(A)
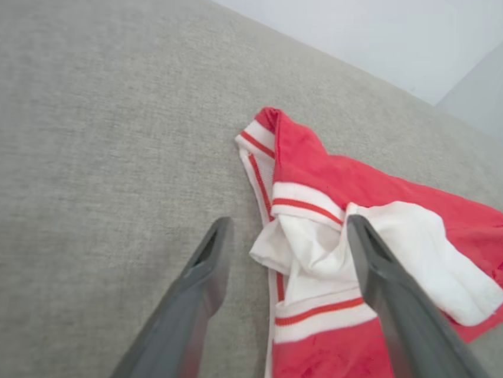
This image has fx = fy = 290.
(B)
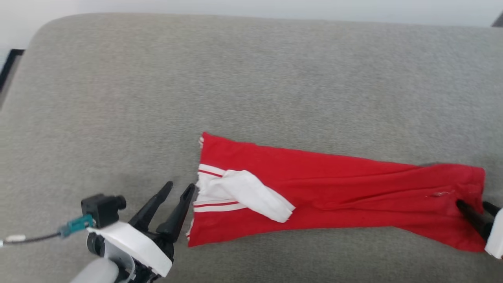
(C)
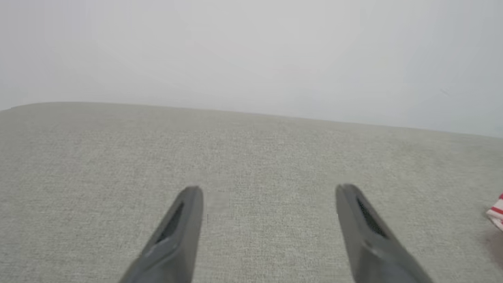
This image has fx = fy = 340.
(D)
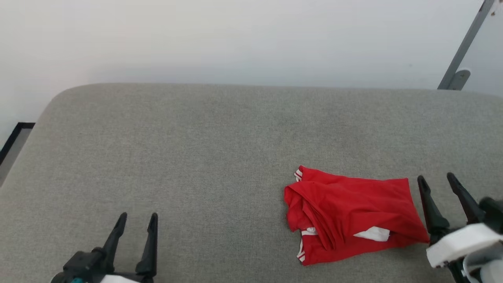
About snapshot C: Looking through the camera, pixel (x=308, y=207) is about 31 cm away.
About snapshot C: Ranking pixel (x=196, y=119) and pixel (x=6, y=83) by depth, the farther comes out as pixel (x=6, y=83).
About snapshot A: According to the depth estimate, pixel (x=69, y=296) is 12 cm from the camera.
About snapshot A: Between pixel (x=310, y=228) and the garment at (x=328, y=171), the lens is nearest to pixel (x=310, y=228).
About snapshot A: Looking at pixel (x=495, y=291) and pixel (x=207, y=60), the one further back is pixel (x=207, y=60).
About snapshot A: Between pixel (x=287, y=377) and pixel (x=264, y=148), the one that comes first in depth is pixel (x=287, y=377).
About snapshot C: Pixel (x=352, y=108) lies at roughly 70 cm from the camera.
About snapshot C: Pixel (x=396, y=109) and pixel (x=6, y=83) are 77 cm apart.
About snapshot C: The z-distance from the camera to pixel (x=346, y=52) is 64 cm.
